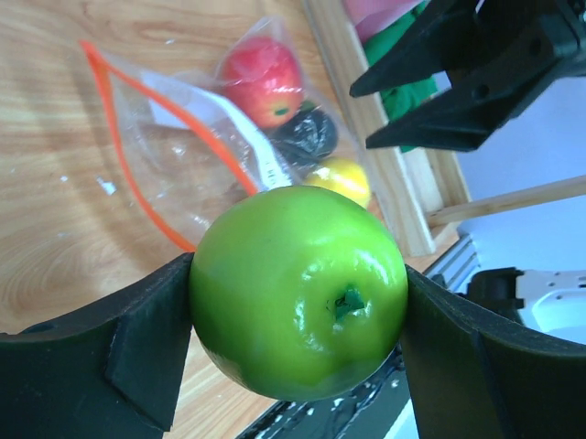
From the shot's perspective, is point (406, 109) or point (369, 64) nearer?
point (369, 64)

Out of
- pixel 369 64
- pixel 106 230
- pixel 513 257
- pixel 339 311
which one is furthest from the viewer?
pixel 513 257

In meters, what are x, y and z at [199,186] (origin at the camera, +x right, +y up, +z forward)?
(-0.090, 0.033, 0.322)

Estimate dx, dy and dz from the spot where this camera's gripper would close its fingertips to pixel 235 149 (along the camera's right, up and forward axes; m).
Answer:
(-0.043, 0.069, 0.098)

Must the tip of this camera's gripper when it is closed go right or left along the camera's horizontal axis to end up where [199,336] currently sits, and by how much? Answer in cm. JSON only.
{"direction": "left", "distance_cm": 3.2}

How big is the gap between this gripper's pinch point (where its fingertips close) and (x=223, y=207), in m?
0.202

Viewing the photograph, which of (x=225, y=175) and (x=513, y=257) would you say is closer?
(x=225, y=175)

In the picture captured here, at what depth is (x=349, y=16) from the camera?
48.0 cm

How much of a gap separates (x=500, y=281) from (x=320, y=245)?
43.8cm

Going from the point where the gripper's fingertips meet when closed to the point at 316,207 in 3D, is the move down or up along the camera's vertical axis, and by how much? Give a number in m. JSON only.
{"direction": "up", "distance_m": 0.023}

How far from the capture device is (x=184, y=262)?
0.436 ft

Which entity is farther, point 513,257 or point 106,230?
point 513,257

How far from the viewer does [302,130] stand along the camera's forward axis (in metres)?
0.363

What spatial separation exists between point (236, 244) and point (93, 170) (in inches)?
8.19

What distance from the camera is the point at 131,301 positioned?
9.4 cm

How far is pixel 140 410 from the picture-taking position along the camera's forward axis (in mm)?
92

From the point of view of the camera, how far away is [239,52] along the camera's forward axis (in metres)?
0.318

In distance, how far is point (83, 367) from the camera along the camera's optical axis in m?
0.068

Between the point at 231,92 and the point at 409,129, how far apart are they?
0.171m

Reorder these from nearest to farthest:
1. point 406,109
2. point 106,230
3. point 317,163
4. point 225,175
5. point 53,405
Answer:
point 53,405, point 106,230, point 225,175, point 317,163, point 406,109

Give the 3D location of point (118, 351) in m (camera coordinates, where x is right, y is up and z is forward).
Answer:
(-0.041, -0.029, 0.081)

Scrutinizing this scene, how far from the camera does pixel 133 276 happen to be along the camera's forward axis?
26.5 cm

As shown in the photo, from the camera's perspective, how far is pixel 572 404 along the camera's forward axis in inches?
2.15

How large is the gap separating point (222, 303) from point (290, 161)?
25.8 centimetres

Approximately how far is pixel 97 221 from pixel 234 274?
198mm

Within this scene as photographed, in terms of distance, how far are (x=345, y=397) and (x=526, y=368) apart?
0.376m

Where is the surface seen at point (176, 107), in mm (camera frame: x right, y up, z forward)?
(-78, 73, 226)
